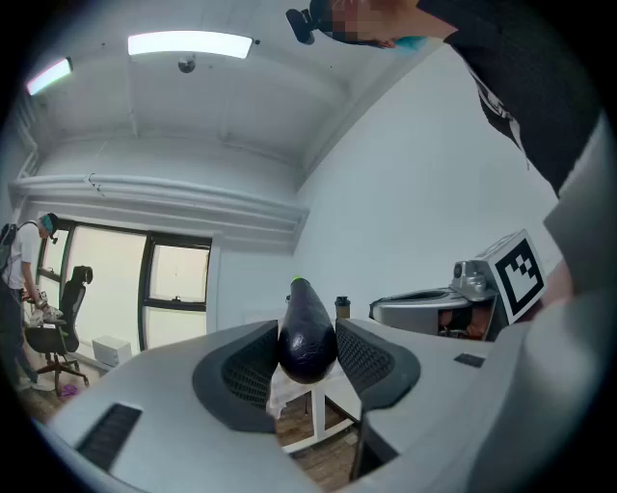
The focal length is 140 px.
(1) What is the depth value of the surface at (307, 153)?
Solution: The camera is 211 cm from the surface at (307, 153).
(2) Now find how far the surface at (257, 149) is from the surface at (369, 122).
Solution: Around 170 cm.
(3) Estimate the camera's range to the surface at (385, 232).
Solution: Approximately 80 cm.
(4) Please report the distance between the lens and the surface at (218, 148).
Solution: Maybe 163 cm.
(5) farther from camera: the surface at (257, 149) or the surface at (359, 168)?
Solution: The surface at (257, 149).
